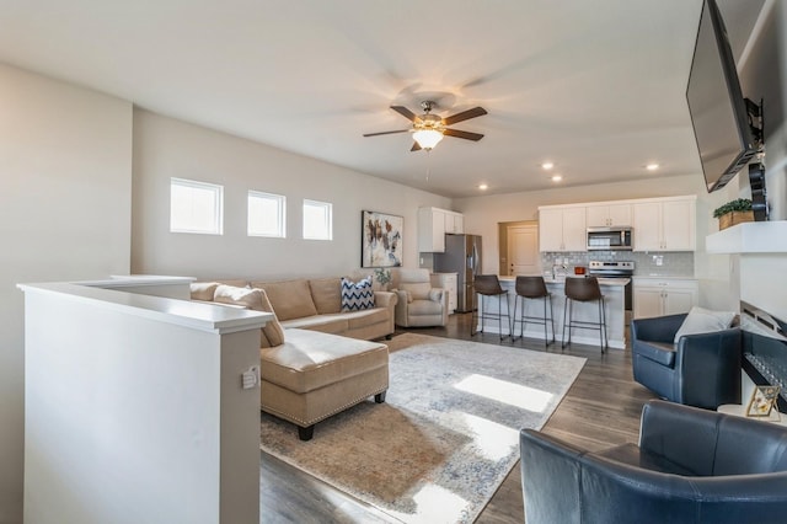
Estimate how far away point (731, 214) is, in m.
2.061
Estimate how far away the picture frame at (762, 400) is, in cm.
163.8
